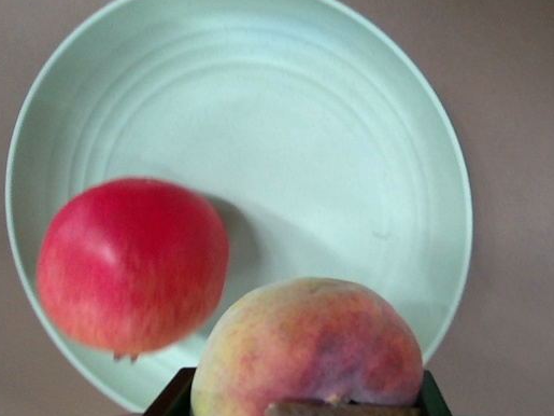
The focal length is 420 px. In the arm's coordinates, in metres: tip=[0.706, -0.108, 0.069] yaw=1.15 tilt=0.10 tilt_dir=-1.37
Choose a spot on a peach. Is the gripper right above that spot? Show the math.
Peach: pixel (310, 337)
Spot straight below the gripper: (308, 384)
Offset right in the image ≈ 0.007 m
Offset up in the image ≈ 0.036 m
Image right, in the arm's axes = (cos(yaw), sin(yaw)) = (cos(1.15), sin(1.15)) = (0.408, 0.913)
Image up, in the arm's axes = (-sin(yaw), cos(yaw)) = (-0.913, 0.408)
Move = offset right · image right + offset up · image up = 0.007 · (0.408, 0.913) + 0.036 · (-0.913, 0.408) = (-0.030, 0.021) m
New position = tip + move = (0.706, -0.108) + (-0.030, 0.021) = (0.676, -0.087) m
Distance to move = √((-0.030)² + 0.021²) = 0.037 m
Lined up (within 0.02 m)? 0.037 ≥ 0.02, so no
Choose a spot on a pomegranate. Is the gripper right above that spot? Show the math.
Pomegranate: pixel (133, 258)
Spot straight below the gripper: (308, 384)
Offset right in the image ≈ -0.065 m
Offset up in the image ≈ 0.051 m
Image right, in the arm's axes = (cos(yaw), sin(yaw)) = (cos(1.15), sin(1.15)) = (0.408, 0.913)
Image up, in the arm's axes = (-sin(yaw), cos(yaw)) = (-0.913, 0.408)
Move = offset right · image right + offset up · image up = -0.065 · (0.408, 0.913) + 0.051 · (-0.913, 0.408) = (-0.073, -0.039) m
New position = tip + move = (0.706, -0.108) + (-0.073, -0.039) = (0.633, -0.147) m
Distance to move = √((-0.073)² + (-0.039)²) = 0.083 m
Lined up (within 0.02 m)? 0.083 ≥ 0.02, so no
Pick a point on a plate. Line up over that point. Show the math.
Plate: pixel (243, 89)
Spot straight below the gripper: (308, 384)
Offset right in the image ≈ -0.037 m
Offset up in the image ≈ 0.120 m
Image right, in the arm's axes = (cos(yaw), sin(yaw)) = (cos(1.15), sin(1.15)) = (0.408, 0.913)
Image up, in the arm's axes = (-sin(yaw), cos(yaw)) = (-0.913, 0.408)
Move = offset right · image right + offset up · image up = -0.037 · (0.408, 0.913) + 0.120 · (-0.913, 0.408) = (-0.125, 0.015) m
New position = tip + move = (0.706, -0.108) + (-0.125, 0.015) = (0.581, -0.093) m
Distance to move = √((-0.125)² + 0.015²) = 0.126 m
Lined up before the move (within 0.02 m)? 0.126 ≥ 0.02, so no
